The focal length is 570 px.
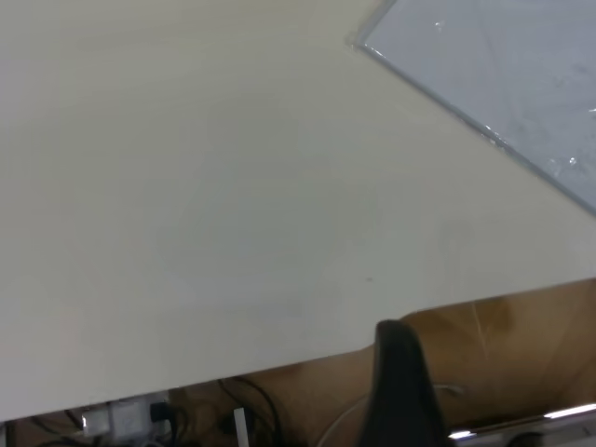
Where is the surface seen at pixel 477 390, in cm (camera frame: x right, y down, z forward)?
(37.4, 34.7, 124.3)

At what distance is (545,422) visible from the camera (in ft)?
3.53

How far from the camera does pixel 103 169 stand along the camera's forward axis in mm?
535

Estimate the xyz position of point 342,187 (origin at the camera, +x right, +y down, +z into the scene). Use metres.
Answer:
(0.036, -0.040, 0.536)

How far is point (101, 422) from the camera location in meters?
1.09

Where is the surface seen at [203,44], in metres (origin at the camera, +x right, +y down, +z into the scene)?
(-0.099, -0.184, 0.565)

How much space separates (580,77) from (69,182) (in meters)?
0.50

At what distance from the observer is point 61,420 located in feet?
3.78

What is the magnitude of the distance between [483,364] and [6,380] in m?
1.01

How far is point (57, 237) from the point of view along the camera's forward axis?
1.707ft

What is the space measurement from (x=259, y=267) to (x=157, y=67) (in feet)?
0.73

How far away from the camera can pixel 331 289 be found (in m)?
0.52

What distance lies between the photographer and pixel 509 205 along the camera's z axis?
21.11 inches

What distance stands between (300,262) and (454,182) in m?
0.17

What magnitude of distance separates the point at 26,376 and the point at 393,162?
1.240ft

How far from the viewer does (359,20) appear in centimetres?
57.4

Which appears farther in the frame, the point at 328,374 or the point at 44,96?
the point at 328,374

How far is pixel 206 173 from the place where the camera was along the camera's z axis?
0.54m

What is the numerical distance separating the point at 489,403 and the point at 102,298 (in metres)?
0.98

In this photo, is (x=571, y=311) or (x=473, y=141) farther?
(x=571, y=311)

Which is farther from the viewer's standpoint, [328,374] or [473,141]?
[328,374]
